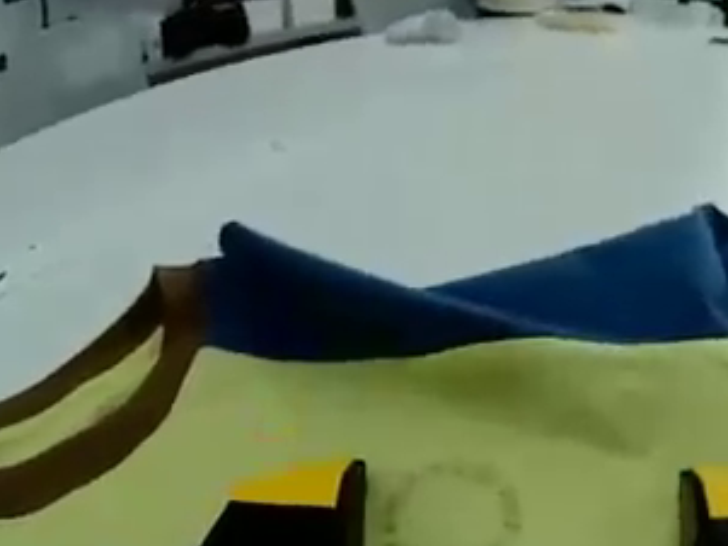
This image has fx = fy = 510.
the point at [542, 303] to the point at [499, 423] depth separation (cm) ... 3.6
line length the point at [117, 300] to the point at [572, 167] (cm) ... 26.0
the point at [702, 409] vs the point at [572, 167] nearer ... point at [702, 409]
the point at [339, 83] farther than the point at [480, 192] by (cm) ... 31.7
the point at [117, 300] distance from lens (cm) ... 22.4
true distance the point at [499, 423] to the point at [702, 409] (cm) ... 5.6
